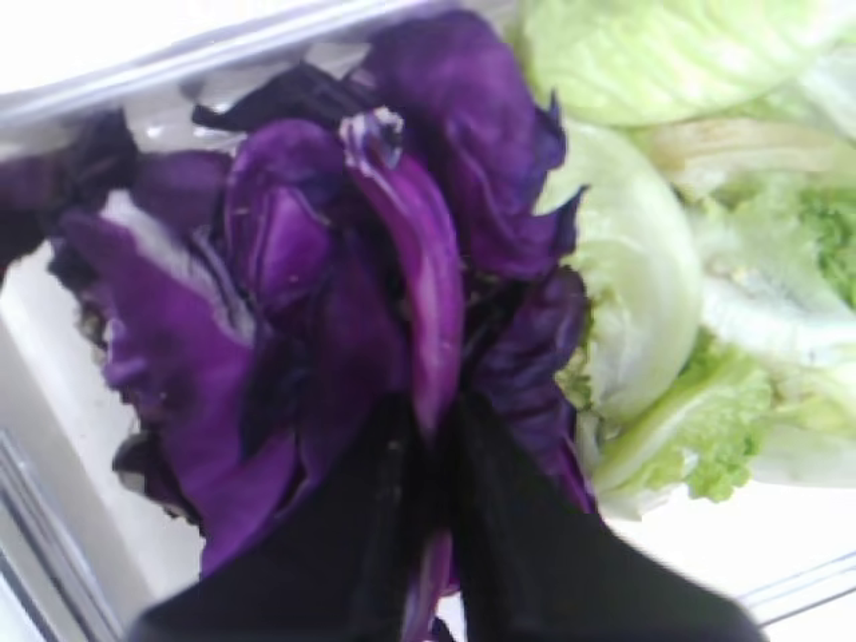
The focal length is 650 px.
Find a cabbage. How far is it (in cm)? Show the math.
Position in the image: (634, 257)
Edges: (608, 132), (640, 411)
Span in the image = sqrt((640 - 608)^2 + (411 - 132)^2) = 281 px
Real span: about 6.1 cm
Distance from the camera = focal length * real span / span in the image = 650 * 6.1 / 281 = 14.1 cm
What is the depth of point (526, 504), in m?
0.079
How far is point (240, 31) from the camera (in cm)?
12.3
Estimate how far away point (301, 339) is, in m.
0.121
